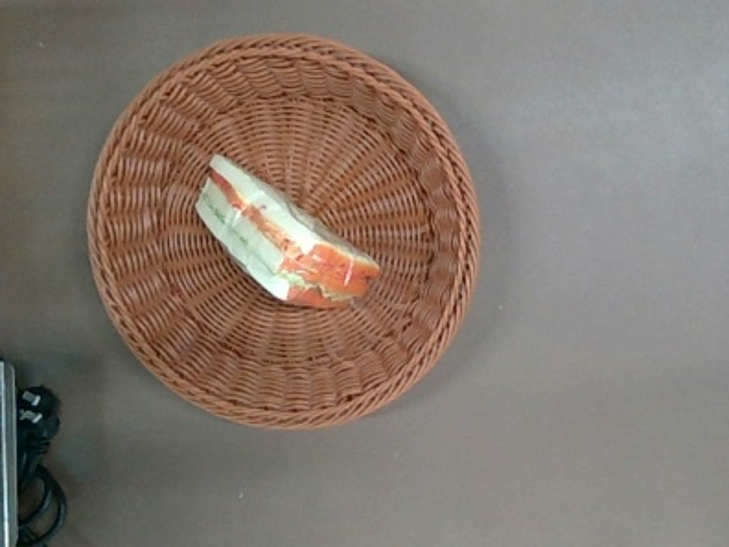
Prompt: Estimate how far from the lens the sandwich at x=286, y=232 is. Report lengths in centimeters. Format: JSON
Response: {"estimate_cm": 47.1}

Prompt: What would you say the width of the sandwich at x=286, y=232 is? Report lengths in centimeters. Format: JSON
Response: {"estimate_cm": 5.6}

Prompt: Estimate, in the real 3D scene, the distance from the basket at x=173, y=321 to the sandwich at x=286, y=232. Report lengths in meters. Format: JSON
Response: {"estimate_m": 0.164}

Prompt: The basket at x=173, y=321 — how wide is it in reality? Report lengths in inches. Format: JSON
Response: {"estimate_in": 11.5}

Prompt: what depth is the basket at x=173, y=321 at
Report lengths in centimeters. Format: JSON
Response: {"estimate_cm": 57.4}

